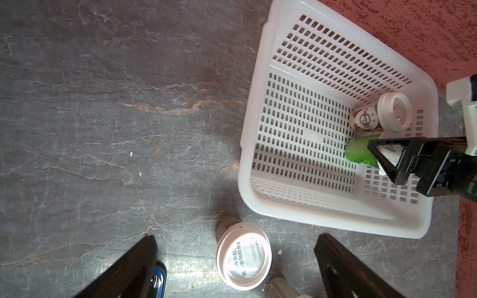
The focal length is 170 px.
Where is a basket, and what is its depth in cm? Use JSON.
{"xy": [325, 68], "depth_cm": 30.2}
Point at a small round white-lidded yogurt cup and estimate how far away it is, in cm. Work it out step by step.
Position in the image: (244, 250)
Endpoints: (216, 253), (271, 254)
Size in pixels = √((271 - 216)² + (254 - 253)²) = 55 px
Actual size ≈ 6.9 cm
Depth = focal length · actual size / size in pixels = 170 · 6.9 / 55 = 21.3 cm
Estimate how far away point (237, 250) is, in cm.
21.1
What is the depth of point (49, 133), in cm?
20.9
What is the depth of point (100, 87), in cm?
22.9
